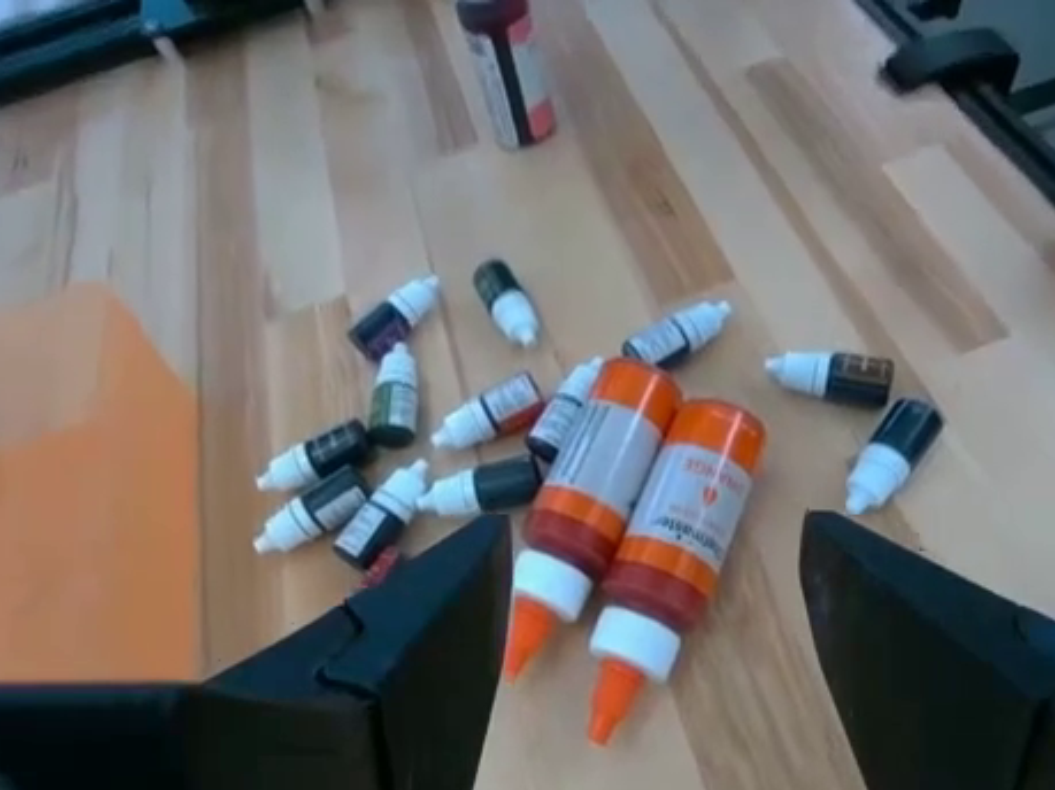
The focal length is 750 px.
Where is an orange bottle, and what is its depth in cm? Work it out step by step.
Position in the image: (692, 501)
Edge pixels: (594, 740), (734, 407)
Apparent span = √((734 - 594)² + (740 - 407)²) = 361 px
Physical span ≈ 11.9 cm
Depth = focal length · physical span / apparent span = 750 · 11.9 / 361 = 24.7 cm
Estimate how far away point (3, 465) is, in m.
0.349
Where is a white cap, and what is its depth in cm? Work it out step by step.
Position in the image: (630, 639)
Edge pixels: (597, 627), (673, 657)
Apparent span = √((673 - 597)² + (657 - 627)²) = 82 px
Physical span ≈ 2.6 cm
Depth = focal length · physical span / apparent span = 750 · 2.6 / 82 = 23.8 cm
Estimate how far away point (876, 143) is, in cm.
36.8
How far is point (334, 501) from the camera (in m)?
0.289
